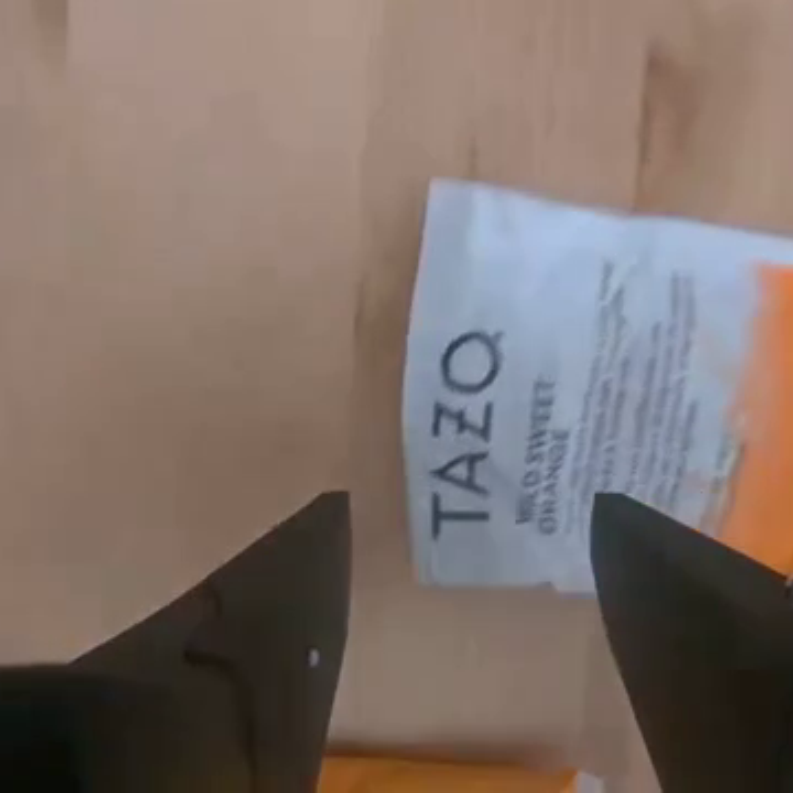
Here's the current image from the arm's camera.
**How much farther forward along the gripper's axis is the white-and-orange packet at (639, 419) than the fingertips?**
1.9 cm

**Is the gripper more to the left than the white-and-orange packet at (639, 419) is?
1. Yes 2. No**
1.

